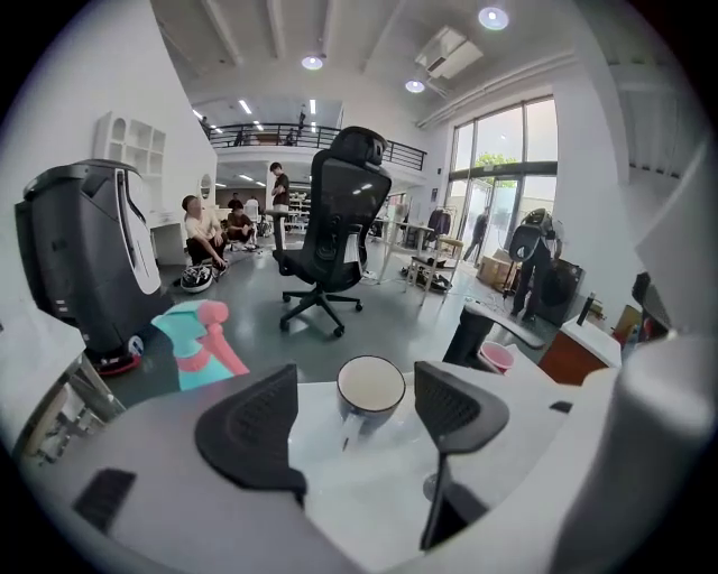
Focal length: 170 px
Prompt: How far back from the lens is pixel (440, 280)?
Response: It's roughly 2.16m from the lens.

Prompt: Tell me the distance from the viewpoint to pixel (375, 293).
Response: Roughly 1.85m from the viewpoint.

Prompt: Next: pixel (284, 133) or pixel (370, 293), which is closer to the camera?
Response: Pixel (370, 293), it seems.

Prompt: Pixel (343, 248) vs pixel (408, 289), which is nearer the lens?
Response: Pixel (343, 248) is the nearer one.

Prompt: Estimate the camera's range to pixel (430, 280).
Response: About 1.62m.

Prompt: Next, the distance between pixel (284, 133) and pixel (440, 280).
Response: About 6.39m apart.

